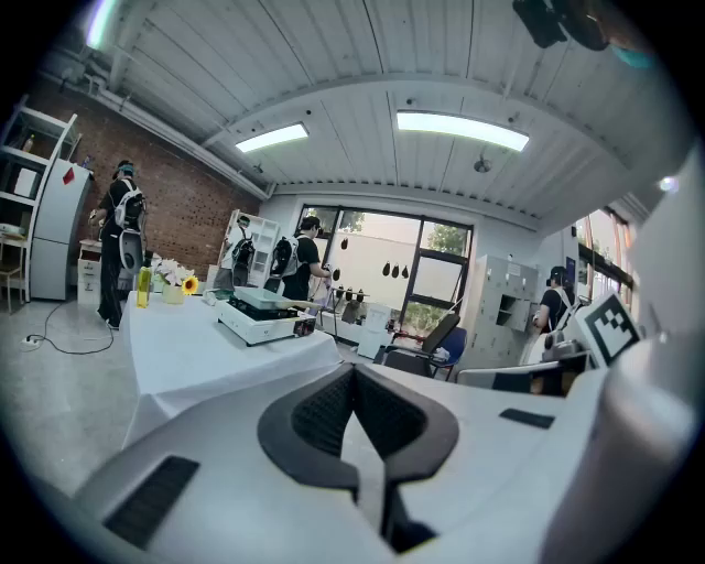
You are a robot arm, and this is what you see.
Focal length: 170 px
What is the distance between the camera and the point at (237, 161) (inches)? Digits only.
103.2
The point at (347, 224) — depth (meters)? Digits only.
3.355
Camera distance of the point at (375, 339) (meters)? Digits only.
2.401
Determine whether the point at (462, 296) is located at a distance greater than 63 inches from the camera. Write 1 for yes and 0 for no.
1
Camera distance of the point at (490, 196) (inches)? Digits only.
81.9
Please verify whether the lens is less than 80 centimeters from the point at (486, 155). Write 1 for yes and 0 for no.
0
